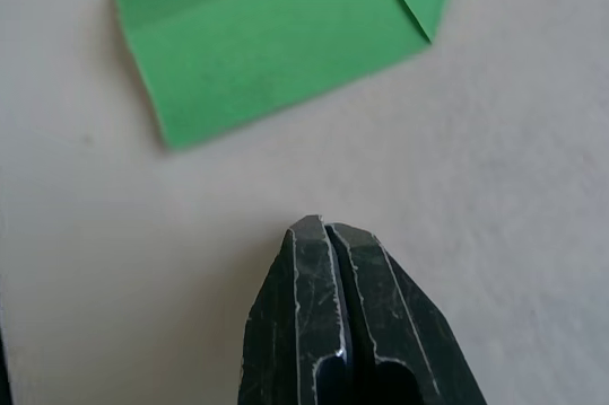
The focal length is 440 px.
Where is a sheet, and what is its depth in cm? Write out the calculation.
Pixel: (275, 16)
Edges: (123, 30), (435, 30)
Apparent size = 435 - 123 = 312 px
Actual size: about 8.8 cm
Distance = focal length * actual size / apparent size = 440 * 8.8 / 312 = 12.4 cm
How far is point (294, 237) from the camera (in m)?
0.078
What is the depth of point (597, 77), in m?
0.113
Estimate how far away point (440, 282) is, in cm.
10.1
